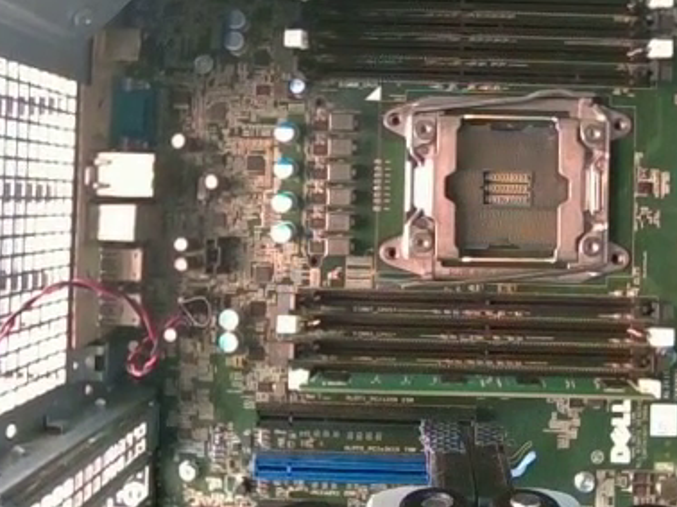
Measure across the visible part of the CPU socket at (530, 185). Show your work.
Actual span: about 8.3 cm
Opposite edges: (407, 185), (608, 185)
Span in the image = 608 - 407 = 201 px
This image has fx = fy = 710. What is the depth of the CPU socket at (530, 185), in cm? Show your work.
Distance = focal length * actual span / span in the image = 710 * 8.3 / 201 = 29.3 cm
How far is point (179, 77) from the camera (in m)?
0.303
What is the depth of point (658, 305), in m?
0.283
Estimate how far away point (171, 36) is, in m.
0.303
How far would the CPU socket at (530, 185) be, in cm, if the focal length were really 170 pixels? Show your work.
Distance = focal length * actual span / span in the image = 170 * 8.3 / 201 = 7.0 cm
